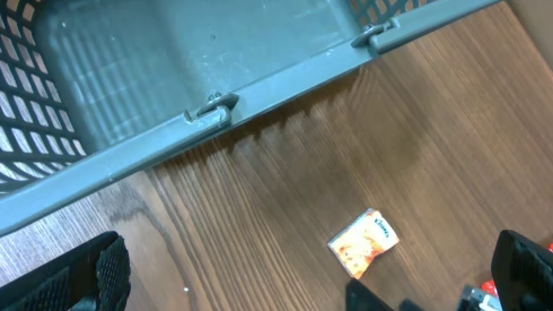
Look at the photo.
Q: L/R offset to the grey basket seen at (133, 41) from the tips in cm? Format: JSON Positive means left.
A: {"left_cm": 21.3}
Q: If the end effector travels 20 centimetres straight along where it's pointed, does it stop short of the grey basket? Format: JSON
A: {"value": true}
